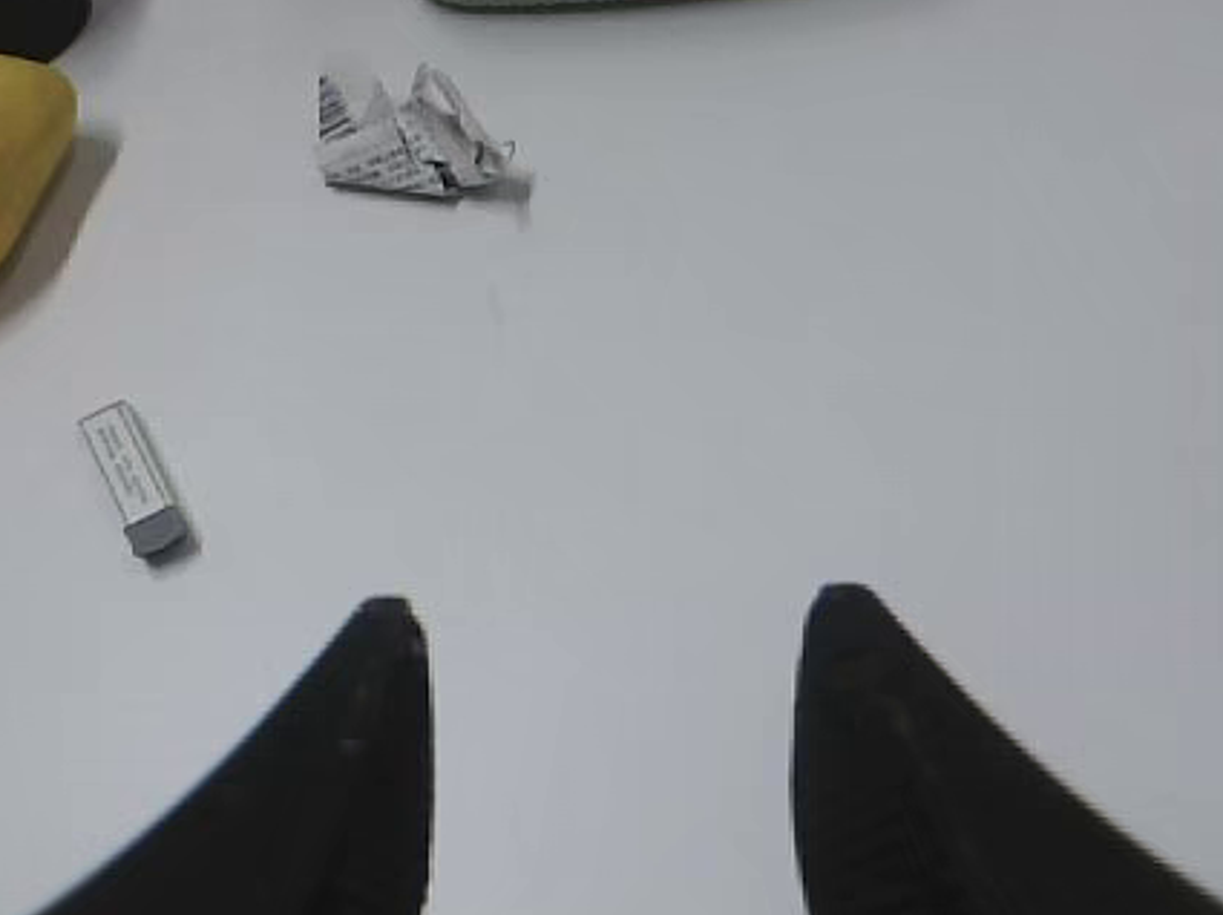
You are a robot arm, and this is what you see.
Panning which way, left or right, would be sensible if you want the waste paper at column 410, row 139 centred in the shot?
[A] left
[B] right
A
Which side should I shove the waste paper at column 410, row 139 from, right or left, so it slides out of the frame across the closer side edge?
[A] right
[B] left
A
